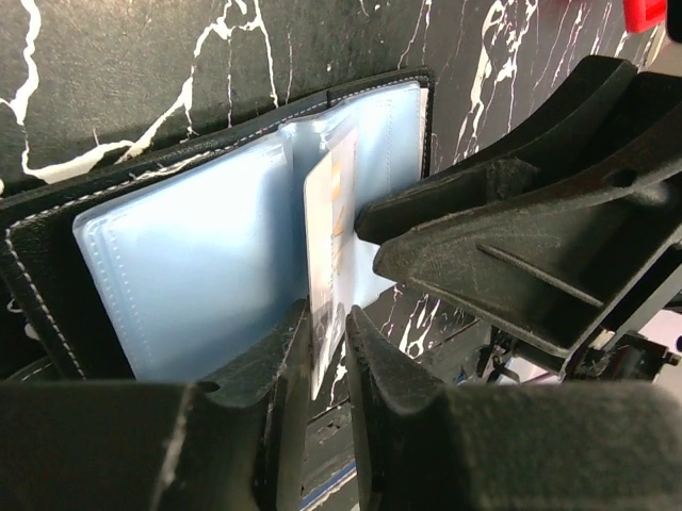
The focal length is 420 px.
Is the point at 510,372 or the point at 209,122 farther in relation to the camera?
the point at 510,372

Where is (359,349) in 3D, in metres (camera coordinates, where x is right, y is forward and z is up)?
(0.006, 0.099, -0.022)

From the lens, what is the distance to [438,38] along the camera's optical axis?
0.572 feet

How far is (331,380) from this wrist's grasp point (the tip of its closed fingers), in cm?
7.9

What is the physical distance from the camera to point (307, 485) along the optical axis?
0.812 feet

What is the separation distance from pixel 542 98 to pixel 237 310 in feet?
0.89

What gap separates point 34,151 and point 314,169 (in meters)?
0.07

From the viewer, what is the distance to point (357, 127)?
14.6cm

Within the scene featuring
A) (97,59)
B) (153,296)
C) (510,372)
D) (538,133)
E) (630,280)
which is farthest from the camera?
(510,372)

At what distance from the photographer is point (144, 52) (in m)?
0.09

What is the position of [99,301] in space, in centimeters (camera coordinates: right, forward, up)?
(-5.9, 10.5, -1.1)

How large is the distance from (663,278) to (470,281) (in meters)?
0.07

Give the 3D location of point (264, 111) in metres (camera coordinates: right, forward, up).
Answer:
(-0.020, 0.124, 0.044)

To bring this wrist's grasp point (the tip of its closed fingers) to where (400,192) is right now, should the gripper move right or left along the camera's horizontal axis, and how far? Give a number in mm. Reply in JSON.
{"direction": "right", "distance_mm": 28}

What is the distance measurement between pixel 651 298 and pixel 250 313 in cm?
14.2

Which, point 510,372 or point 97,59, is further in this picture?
point 510,372

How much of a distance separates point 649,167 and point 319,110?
103mm

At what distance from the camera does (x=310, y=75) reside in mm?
131

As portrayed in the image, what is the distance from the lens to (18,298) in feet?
0.30

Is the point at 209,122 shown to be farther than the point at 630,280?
No

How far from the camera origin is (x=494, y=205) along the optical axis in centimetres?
13.9

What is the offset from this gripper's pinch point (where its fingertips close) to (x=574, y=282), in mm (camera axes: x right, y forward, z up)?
(89, 1, 10)

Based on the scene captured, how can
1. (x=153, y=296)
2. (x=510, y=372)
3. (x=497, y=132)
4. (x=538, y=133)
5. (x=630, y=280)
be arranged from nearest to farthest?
(x=153, y=296), (x=630, y=280), (x=538, y=133), (x=497, y=132), (x=510, y=372)

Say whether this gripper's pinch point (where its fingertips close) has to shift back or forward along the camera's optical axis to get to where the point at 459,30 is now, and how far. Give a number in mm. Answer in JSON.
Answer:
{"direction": "forward", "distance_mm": 35}

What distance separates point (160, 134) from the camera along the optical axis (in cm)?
10.3

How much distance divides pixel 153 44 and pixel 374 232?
0.329 ft

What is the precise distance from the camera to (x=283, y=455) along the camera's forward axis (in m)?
0.07
